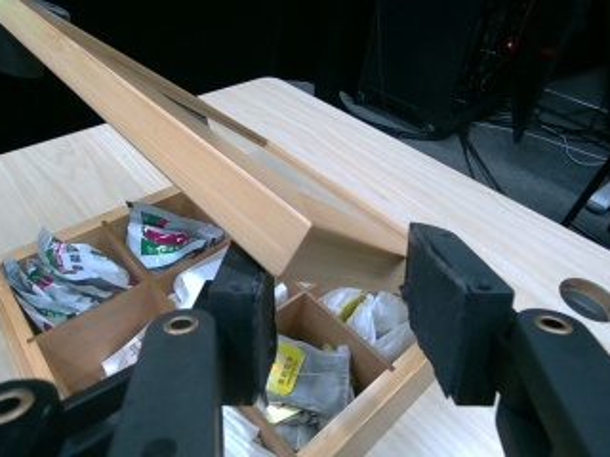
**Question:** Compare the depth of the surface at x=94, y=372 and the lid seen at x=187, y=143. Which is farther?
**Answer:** surface at x=94, y=372

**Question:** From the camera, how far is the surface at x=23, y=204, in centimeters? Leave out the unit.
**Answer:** 41.8

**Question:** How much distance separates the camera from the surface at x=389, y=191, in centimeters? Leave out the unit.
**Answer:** 47.2

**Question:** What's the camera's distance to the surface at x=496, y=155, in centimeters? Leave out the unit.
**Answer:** 174.7

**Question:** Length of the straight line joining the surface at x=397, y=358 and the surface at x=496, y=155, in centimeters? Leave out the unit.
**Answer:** 172.7

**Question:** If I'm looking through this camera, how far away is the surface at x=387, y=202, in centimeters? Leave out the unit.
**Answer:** 45.5

